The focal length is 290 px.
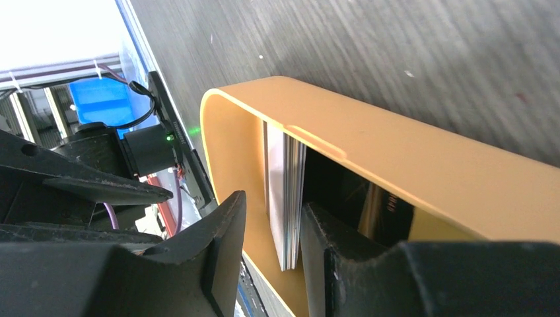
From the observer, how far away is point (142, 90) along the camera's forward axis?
1.253 feet

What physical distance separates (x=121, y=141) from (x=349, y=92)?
330mm

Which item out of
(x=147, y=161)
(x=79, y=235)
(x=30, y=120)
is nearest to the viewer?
(x=79, y=235)

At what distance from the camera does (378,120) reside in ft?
0.310

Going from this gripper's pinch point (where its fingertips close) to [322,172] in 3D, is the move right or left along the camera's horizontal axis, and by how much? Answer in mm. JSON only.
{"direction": "right", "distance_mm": 25}

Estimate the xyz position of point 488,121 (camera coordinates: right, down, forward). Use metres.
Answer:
(0.060, -0.011, 0.080)

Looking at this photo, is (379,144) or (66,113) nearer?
(379,144)

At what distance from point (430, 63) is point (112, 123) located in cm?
74.3

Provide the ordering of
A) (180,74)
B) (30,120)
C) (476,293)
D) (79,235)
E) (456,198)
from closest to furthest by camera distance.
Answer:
(476,293), (456,198), (79,235), (180,74), (30,120)

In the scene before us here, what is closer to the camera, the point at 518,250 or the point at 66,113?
the point at 518,250

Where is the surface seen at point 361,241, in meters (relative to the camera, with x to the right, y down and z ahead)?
(0.024, 0.022, 0.081)

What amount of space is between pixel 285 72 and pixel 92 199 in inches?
6.07

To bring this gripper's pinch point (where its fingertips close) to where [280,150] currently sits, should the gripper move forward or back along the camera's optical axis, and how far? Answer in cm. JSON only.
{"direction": "back", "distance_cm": 2.5}

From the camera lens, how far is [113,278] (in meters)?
0.034

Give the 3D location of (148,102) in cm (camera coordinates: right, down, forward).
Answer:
(-23.8, -11.0, 52.7)

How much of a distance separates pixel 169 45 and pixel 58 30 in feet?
1.225

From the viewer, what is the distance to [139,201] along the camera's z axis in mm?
187

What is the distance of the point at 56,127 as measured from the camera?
130.70 inches

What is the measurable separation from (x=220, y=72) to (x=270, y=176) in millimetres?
112

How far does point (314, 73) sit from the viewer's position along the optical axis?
13.2 cm

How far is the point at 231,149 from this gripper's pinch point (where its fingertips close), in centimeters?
4.2

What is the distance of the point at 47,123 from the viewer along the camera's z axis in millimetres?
3273

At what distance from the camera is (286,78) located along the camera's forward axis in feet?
0.451

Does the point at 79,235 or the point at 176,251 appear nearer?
the point at 176,251

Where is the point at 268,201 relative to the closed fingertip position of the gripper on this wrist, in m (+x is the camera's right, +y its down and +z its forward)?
(-0.002, 0.004, 0.012)

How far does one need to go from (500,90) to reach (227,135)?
5.01 inches

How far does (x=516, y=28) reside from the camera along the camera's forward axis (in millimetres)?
68
